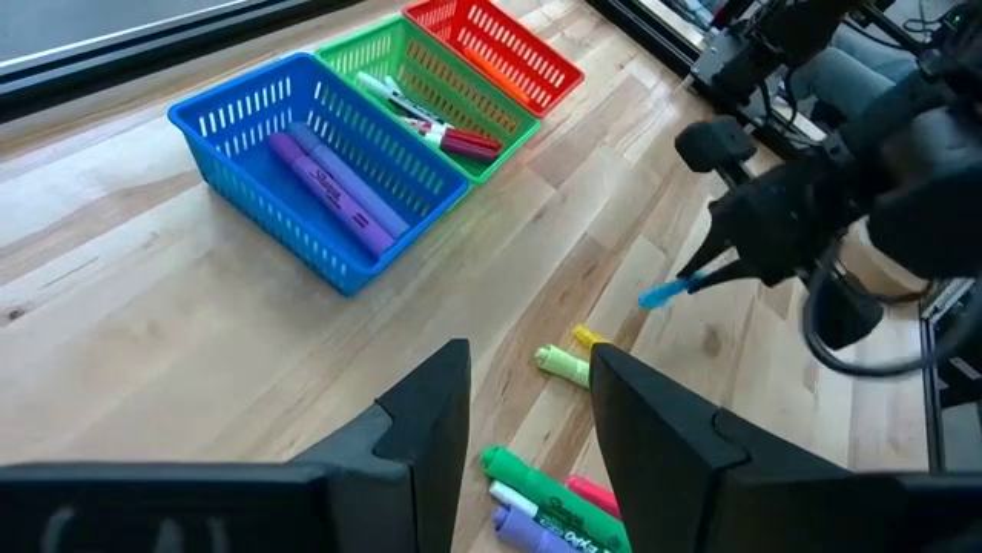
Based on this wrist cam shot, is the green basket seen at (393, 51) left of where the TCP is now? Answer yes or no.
yes
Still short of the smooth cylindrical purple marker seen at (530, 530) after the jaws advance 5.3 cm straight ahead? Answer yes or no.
yes
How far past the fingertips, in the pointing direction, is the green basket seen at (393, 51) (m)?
0.376 m from the fingertips.
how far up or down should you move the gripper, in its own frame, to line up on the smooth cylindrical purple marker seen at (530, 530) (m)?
The gripper should go 0.177 m down.
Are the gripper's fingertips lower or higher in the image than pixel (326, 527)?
The gripper's fingertips are higher in the image.
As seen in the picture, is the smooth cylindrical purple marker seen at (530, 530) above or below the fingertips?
The smooth cylindrical purple marker seen at (530, 530) appears below the fingertips in the picture.
